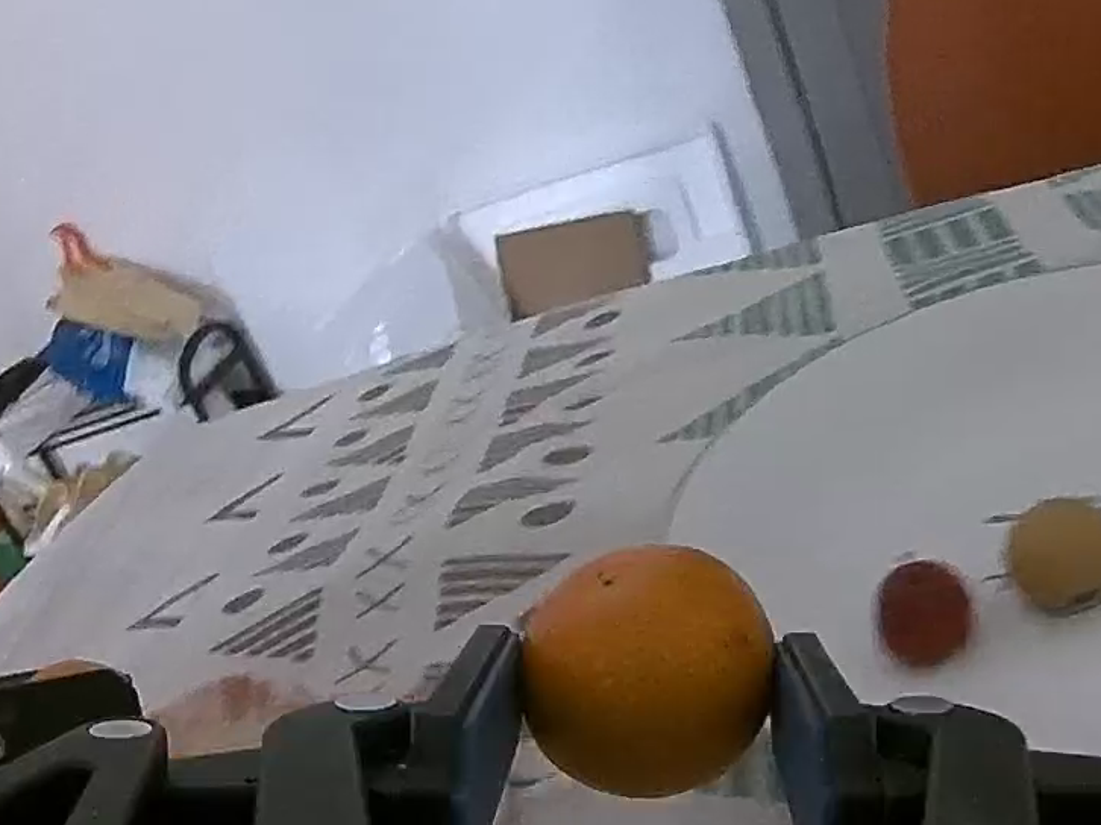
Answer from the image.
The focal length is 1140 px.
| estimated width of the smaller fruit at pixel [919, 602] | 1 in |
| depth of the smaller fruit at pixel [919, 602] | 10 in |
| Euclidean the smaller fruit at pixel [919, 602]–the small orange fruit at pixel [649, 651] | 6 in |
